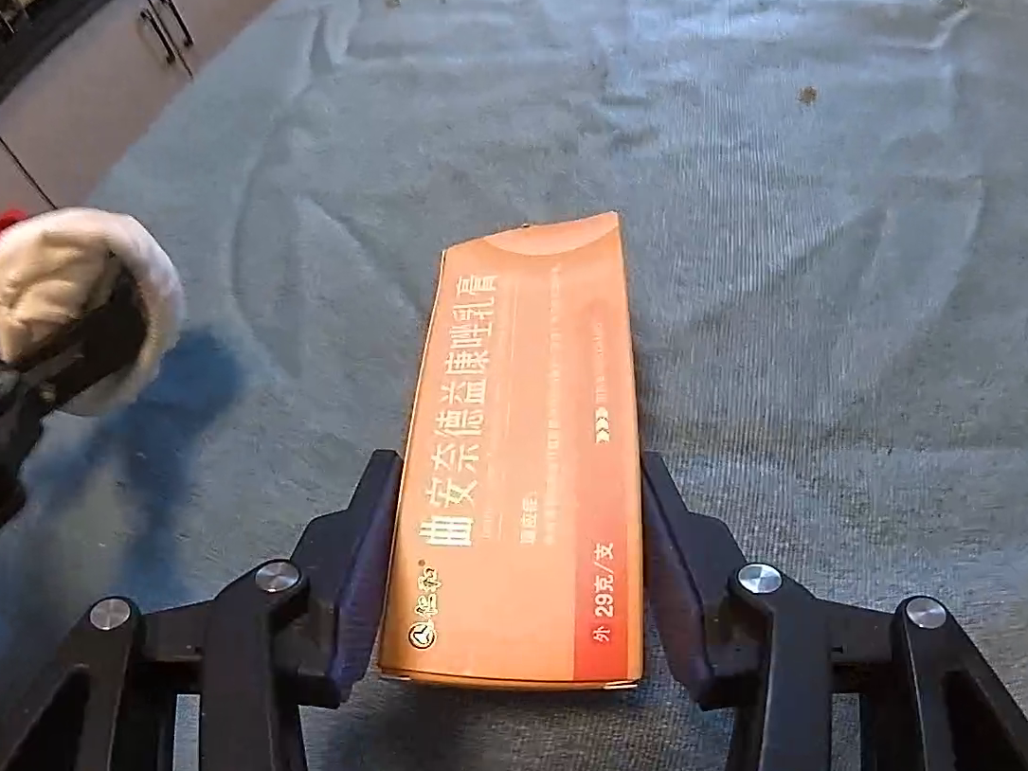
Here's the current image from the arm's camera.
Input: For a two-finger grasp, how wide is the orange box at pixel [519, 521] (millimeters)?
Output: 45 mm
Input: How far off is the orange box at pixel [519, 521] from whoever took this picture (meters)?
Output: 0.099 m.
